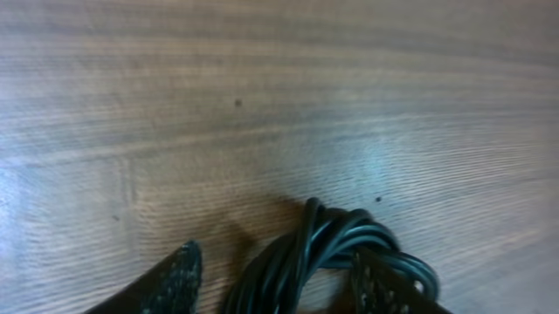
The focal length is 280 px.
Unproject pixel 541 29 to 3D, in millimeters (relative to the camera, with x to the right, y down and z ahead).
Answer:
(235, -116, 253)

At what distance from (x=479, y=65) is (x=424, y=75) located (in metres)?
0.063

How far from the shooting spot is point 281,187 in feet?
0.473

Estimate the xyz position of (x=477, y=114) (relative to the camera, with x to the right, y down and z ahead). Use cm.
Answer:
(14.9, -3.3, 21.2)

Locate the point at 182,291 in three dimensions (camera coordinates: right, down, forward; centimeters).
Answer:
(-2.7, 3.7, 7.8)

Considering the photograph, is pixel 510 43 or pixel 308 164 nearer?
pixel 308 164

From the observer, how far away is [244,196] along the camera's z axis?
0.447ft

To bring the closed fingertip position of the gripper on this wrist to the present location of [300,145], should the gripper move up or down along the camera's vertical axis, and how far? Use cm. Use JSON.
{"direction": "up", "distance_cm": 4.0}

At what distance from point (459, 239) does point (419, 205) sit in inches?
1.91

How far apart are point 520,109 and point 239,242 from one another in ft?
0.845

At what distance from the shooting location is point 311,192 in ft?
0.496

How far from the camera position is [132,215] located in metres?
0.117

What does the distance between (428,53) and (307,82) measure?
100 mm

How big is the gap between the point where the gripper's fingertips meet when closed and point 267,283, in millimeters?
18

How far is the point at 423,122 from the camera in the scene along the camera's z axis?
0.616ft

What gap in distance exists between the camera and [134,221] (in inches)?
4.59

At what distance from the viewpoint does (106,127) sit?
113 mm

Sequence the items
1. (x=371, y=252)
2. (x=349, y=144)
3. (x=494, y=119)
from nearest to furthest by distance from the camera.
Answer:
(x=371, y=252)
(x=349, y=144)
(x=494, y=119)

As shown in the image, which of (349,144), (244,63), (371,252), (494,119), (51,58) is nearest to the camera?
(371,252)

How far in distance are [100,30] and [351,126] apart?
0.129 metres

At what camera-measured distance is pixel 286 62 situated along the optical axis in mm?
147

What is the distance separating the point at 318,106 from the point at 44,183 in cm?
12.6

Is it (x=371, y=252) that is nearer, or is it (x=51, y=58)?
(x=371, y=252)

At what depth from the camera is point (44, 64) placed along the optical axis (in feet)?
0.347

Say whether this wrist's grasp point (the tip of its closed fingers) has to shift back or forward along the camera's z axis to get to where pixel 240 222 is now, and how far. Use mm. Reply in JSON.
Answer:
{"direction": "forward", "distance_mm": 40}

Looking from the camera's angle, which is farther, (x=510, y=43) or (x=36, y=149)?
(x=510, y=43)

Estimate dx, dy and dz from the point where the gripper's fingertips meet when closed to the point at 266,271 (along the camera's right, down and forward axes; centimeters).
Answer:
(-0.4, 1.0, 1.3)
